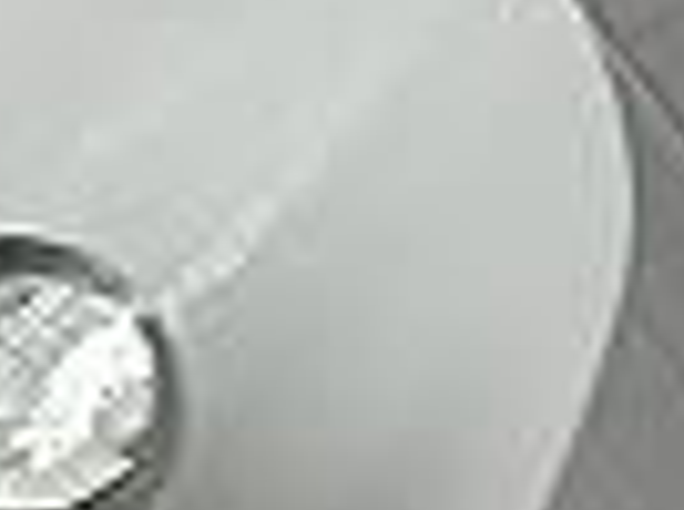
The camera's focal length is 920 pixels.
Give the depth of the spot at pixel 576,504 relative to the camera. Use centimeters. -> 51.3 centimeters.
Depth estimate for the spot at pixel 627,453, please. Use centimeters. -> 46.3 centimeters.
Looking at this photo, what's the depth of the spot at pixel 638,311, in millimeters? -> 395 millimeters.
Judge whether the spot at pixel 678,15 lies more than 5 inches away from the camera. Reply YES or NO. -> YES.
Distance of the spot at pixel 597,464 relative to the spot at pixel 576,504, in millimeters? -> 45 millimeters.
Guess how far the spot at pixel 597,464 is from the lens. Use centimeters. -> 48.1 centimeters.
